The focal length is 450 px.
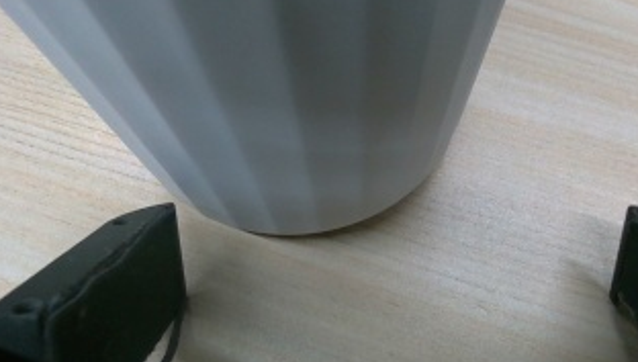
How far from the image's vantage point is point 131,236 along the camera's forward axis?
7.2cm

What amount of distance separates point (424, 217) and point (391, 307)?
2.4 centimetres

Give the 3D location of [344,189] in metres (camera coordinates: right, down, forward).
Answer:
(0.005, 0.002, 0.086)

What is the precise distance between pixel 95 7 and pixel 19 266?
0.09 meters

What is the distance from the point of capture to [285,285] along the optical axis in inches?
4.17

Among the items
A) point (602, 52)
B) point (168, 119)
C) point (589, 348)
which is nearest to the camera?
point (168, 119)

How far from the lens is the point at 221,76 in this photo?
5.7 centimetres

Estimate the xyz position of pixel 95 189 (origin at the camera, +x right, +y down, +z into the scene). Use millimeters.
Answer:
(-59, 2, 123)

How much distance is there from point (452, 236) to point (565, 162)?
3.8 centimetres

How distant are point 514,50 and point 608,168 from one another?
46 millimetres

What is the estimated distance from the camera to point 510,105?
0.405 ft

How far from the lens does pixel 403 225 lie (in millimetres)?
110

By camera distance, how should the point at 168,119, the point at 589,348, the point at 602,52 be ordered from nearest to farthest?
the point at 168,119
the point at 589,348
the point at 602,52

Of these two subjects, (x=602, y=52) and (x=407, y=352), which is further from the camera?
(x=602, y=52)

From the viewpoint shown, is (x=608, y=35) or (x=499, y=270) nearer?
(x=499, y=270)

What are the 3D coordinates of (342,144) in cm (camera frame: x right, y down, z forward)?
(0.4, -0.6, 7.3)

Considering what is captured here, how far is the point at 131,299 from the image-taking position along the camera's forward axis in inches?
2.73

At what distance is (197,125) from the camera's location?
0.220 ft

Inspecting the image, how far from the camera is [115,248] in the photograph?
6.9 centimetres

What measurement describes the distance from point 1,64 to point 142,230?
0.11 meters

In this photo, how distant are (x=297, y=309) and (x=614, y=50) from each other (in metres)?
0.12

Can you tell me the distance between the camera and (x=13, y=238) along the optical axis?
0.12m
